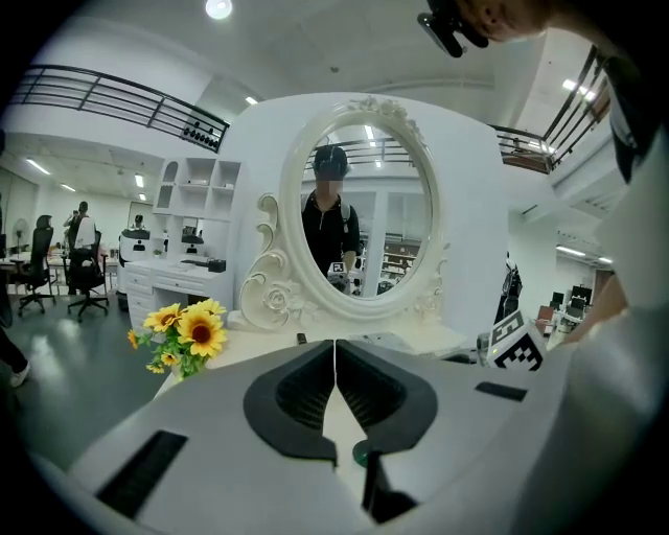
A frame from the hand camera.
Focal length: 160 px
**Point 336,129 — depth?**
I'd estimate 358 millimeters.

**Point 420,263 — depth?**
I'd estimate 500 millimeters.

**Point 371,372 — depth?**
I'd estimate 70 millimeters.

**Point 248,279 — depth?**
I'd estimate 320 millimeters.

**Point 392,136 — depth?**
I'd estimate 444 millimeters.

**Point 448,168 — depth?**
I'd estimate 639 millimeters.

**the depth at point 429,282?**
Depth: 491 millimeters.

